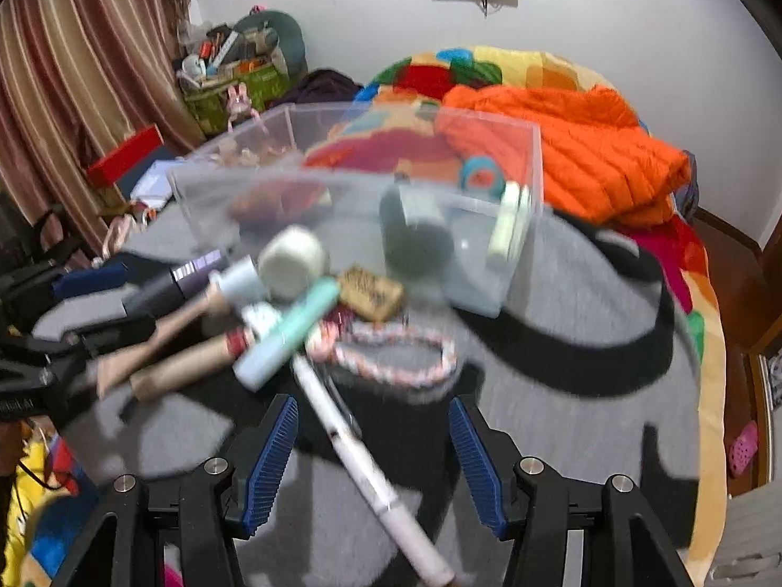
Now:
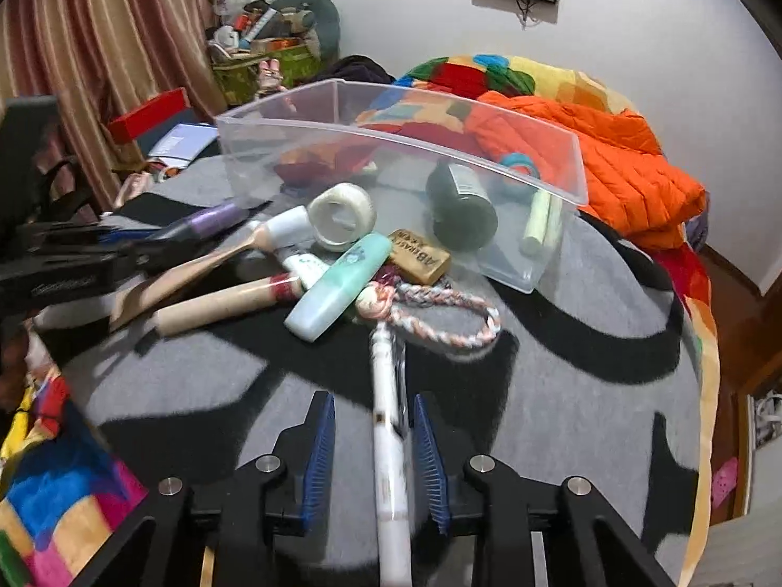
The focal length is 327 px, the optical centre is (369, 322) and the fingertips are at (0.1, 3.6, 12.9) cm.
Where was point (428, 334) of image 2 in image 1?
[373, 375]
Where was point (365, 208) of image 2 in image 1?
[311, 252]
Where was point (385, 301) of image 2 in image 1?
[330, 345]
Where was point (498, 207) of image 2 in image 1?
[456, 226]
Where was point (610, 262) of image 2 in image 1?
[587, 264]
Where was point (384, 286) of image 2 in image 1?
[329, 330]
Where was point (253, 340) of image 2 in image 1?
[218, 399]
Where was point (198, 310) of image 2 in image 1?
[166, 372]
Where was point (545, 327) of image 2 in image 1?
[515, 351]
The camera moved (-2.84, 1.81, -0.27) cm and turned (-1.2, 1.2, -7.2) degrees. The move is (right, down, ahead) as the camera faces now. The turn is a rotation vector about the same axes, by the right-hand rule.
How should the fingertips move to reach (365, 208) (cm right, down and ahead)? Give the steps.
Same point in image 1: (311, 252)
Lens distortion: small
With the camera's turn undone = (311, 252) rotated by (1.2, -1.2, 7.2) degrees = (313, 237)
Disparity in x = 313 − 365 = -52 px
Pixels from centre = 313 − 369 = -56 px
Depth = (focal length × move right − pixels from centre × move ahead) ÷ disparity = (327 × (-2.84) − (-56) × (-0.27)) ÷ (-52) = (-928.68 − 15.12) ÷ (-52) = -943.8 ÷ (-52) = 18.1 cm
Right of the camera ≈ -0.3 cm
Down from the camera ≈ -6.6 cm
From the fingertips = (right, down, depth) − fingertips = (-0.3, -6.6, 18.1) − (0.1, 3.6, 12.9) = (-0.4, -10.2, 5.2) cm
Would the fingertips close on that exact spot? no
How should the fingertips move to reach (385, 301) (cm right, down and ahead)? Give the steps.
Same point in image 1: (330, 345)
Lens distortion: small
With the camera's turn undone = (330, 345) rotated by (1.2, -1.2, 7.2) degrees = (321, 333)
Disparity in x = 321 − 385 = -64 px
Pixels from centre = 321 − 369 = -48 px
Depth = (focal length × move right − pixels from centre × move ahead) ÷ disparity = (327 × (-2.84) − (-48) × (-0.27)) ÷ (-64) = (-928.68 − 12.96) ÷ (-64) = -941.64 ÷ (-64) = 14.7 cm
Right of the camera = (x − centre x) × depth ÷ focal length = (385 − 369) × 14.7 ÷ 327 = 0.7 cm
Down from the camera = (y − centre y) × depth ÷ focal length = (301 − 322) × 14.7 ÷ 327 = -0.9 cm
From the fingertips = (right, down, depth) − fingertips = (0.7, -0.9, 14.7) − (0.1, 3.6, 12.9) = (0.6, -4.5, 1.8) cm
Would the fingertips close on that exact spot? no
